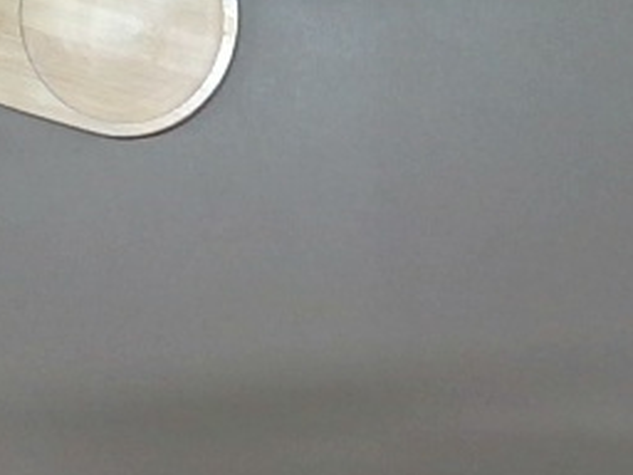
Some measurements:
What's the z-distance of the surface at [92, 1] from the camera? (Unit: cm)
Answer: 57.6
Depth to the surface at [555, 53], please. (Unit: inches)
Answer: 23.3
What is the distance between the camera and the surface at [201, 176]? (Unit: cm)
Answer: 59.1
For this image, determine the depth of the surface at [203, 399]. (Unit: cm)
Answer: 60.2
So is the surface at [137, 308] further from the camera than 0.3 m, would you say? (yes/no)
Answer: Yes.
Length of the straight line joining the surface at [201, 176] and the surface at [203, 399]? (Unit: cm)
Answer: 13.9
